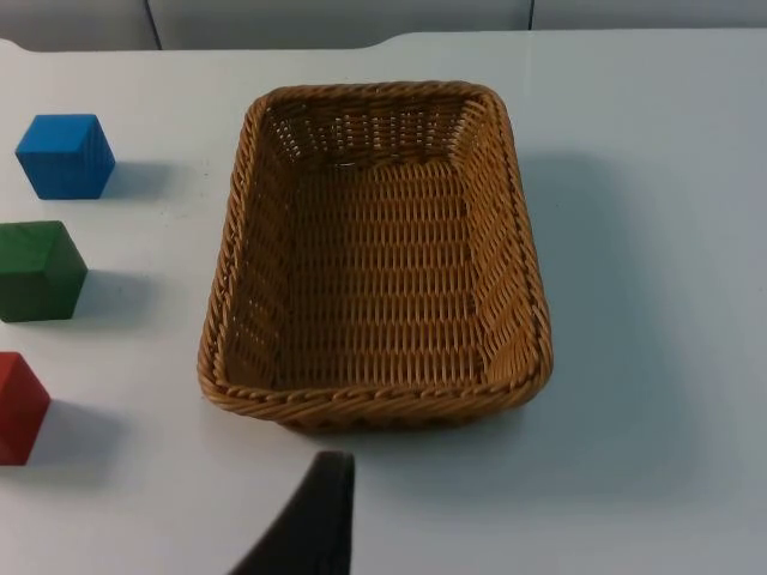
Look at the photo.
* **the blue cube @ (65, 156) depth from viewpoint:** 571mm.
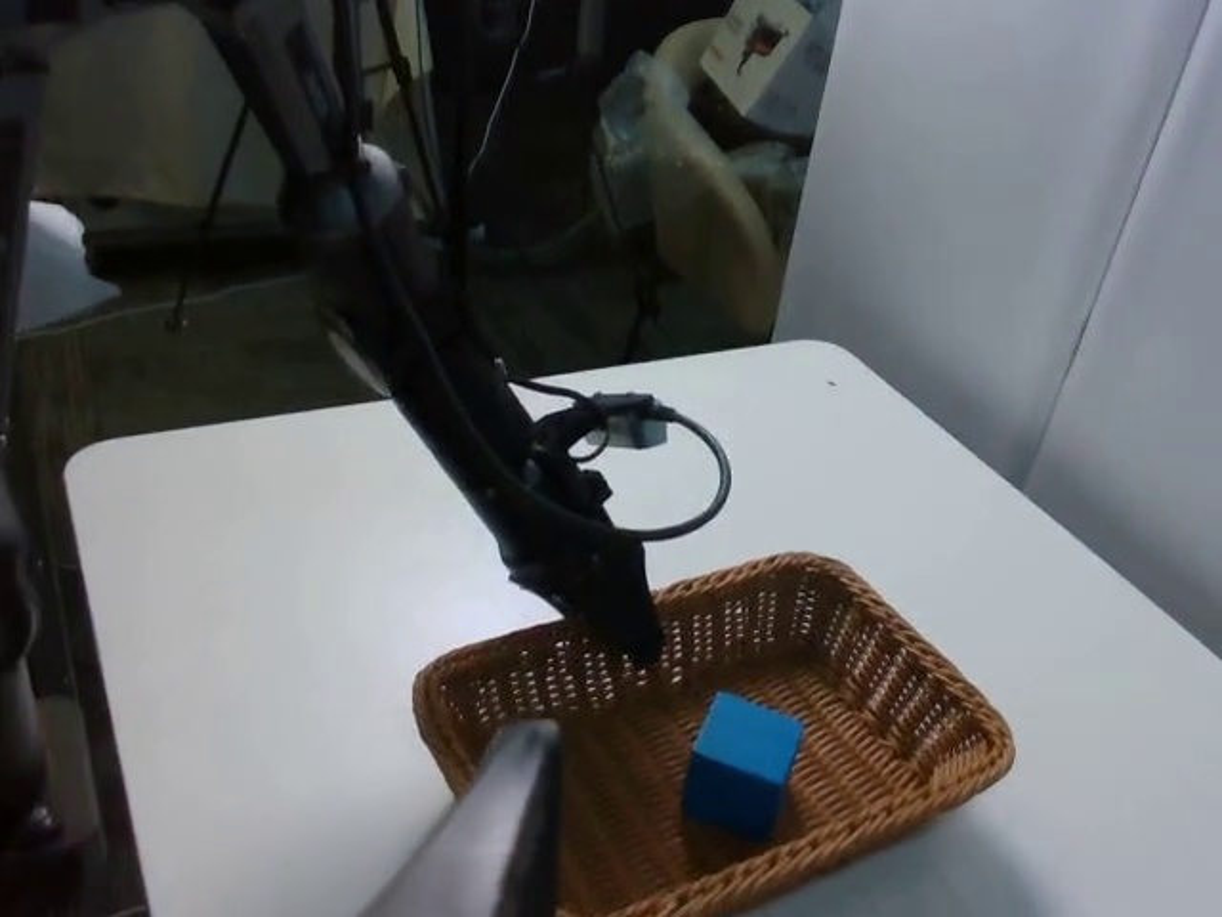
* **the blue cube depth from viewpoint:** 612mm.
